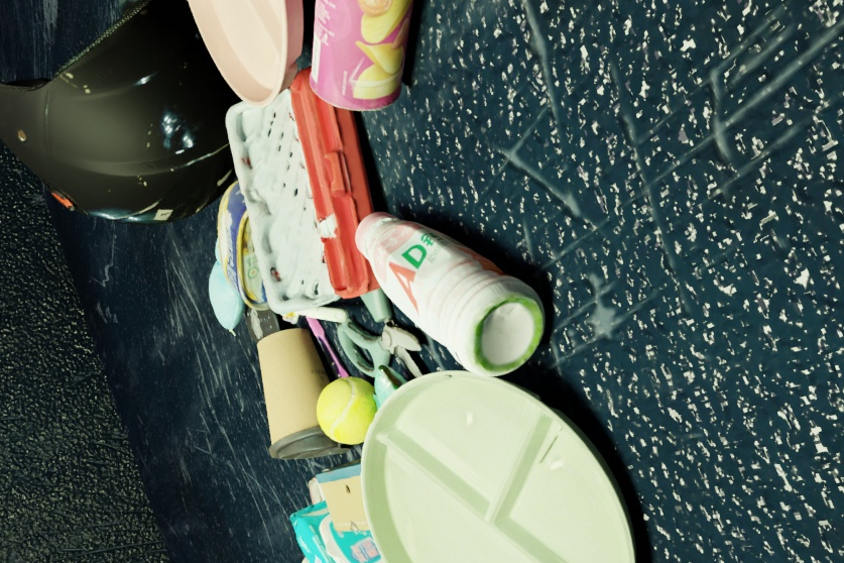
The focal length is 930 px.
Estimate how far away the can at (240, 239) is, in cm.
99.7
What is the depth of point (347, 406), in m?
0.868
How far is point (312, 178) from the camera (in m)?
0.788
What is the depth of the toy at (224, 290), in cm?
116.8
